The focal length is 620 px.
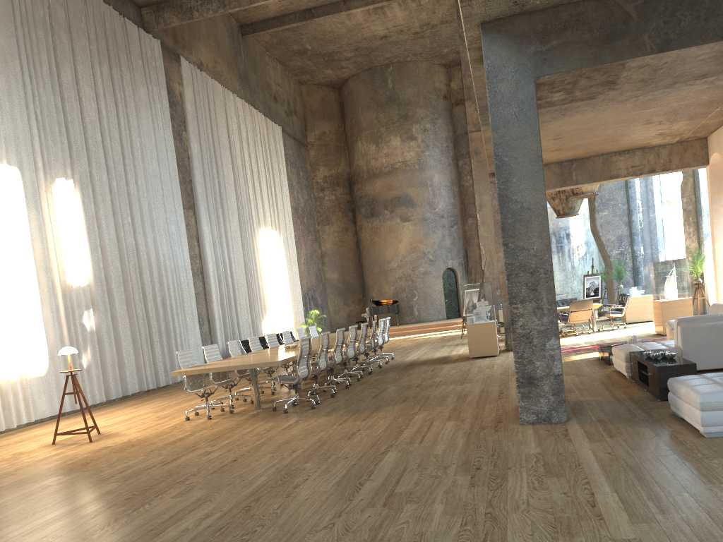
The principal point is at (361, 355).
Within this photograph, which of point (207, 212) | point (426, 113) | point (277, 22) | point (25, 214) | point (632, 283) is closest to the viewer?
point (25, 214)

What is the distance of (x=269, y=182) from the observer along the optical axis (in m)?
22.3

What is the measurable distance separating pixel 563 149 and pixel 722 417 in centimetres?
835

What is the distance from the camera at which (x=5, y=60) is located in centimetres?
1068

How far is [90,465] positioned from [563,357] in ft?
26.6

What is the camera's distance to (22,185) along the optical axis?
10.8 metres

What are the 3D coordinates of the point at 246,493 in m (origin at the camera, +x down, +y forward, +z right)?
(1.09, 4.86, -0.90)

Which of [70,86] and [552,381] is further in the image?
[70,86]

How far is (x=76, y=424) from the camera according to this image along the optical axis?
10108 millimetres

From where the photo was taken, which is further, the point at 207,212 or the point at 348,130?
the point at 348,130

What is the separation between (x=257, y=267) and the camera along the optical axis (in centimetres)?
2044

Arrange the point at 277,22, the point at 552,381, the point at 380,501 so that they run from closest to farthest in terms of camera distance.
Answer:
the point at 380,501
the point at 552,381
the point at 277,22

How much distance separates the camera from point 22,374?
33.9ft

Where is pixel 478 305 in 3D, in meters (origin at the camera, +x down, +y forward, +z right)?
(-1.89, 23.64, 4.45)

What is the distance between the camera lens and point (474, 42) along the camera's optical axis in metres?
6.26

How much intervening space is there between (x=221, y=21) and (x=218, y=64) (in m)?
1.73

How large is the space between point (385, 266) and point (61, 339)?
59.2 ft

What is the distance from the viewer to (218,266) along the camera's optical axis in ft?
58.2

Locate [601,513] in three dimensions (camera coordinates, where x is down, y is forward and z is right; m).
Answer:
(0.91, 3.57, 1.38)

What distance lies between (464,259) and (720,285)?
16.2 meters

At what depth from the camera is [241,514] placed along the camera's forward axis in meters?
4.36

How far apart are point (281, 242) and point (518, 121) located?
1784 centimetres

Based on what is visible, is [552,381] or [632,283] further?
[632,283]
